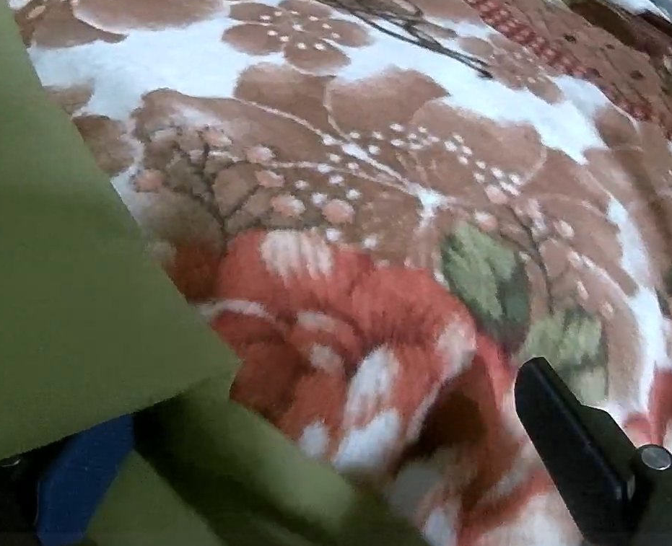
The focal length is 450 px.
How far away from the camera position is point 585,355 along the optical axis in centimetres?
13.8

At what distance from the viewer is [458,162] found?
18.1 centimetres

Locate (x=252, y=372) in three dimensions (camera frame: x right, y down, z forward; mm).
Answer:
(-21, 26, 111)

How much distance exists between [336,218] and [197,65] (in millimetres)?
108

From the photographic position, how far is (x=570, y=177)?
20.0 cm

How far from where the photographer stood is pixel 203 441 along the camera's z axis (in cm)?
9.5

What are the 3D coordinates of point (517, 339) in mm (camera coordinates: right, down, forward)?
(59, 22, 135)

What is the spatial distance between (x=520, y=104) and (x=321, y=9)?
13.6 centimetres

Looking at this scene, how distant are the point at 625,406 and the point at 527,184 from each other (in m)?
0.106

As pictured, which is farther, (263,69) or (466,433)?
(263,69)

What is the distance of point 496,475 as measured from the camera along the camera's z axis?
10.8cm

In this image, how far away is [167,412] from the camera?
3.85 inches

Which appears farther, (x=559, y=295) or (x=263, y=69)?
(x=263, y=69)

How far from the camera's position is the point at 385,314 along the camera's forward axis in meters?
0.129

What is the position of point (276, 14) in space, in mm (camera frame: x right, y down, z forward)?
(-35, -151, 227)

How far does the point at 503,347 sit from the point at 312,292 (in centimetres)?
6.2

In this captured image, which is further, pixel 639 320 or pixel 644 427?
pixel 639 320

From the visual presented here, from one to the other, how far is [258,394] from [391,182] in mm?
94

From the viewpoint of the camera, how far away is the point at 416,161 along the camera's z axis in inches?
6.83

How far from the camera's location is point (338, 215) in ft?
0.482

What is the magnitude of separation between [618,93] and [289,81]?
26.7cm

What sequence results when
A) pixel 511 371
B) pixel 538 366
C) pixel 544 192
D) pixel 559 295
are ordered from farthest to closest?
pixel 544 192
pixel 559 295
pixel 511 371
pixel 538 366

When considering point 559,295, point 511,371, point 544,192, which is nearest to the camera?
point 511,371
